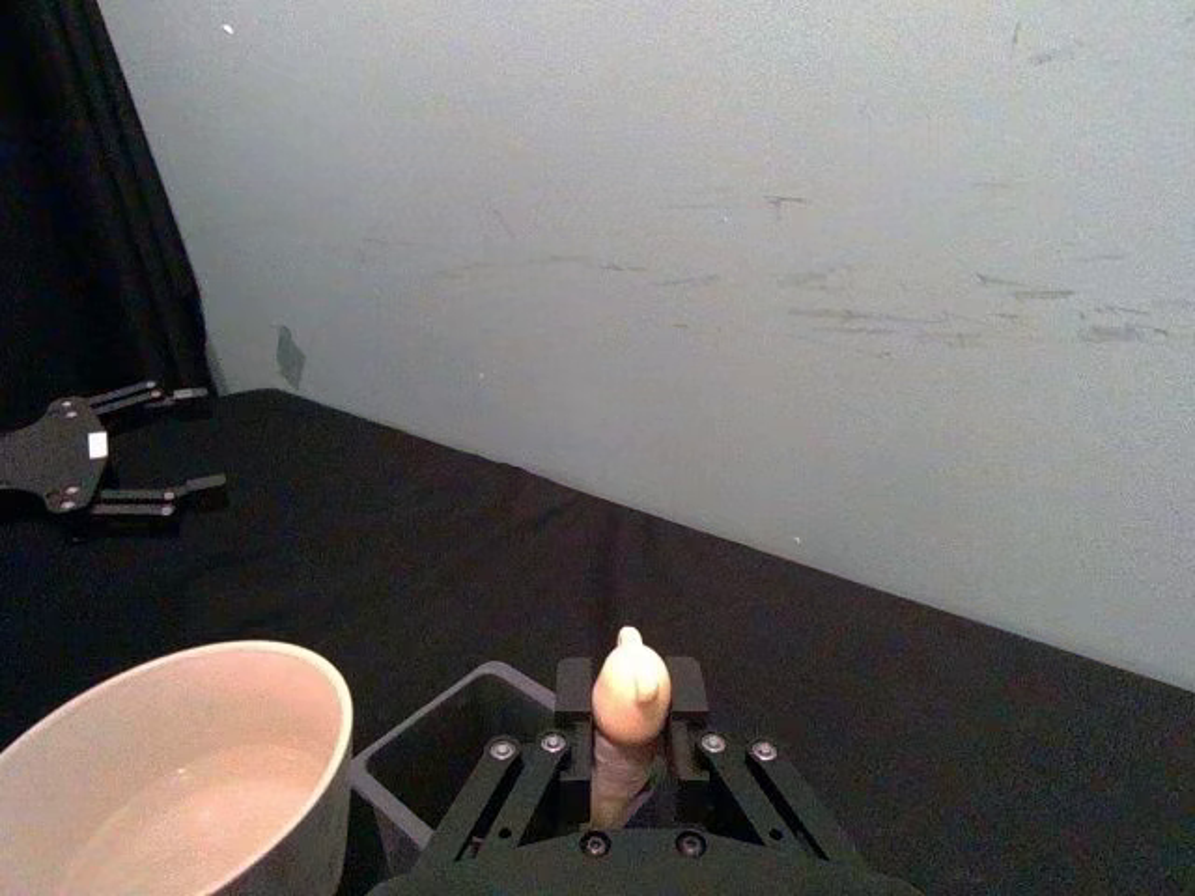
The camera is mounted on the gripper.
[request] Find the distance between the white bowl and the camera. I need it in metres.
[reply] 0.316 m
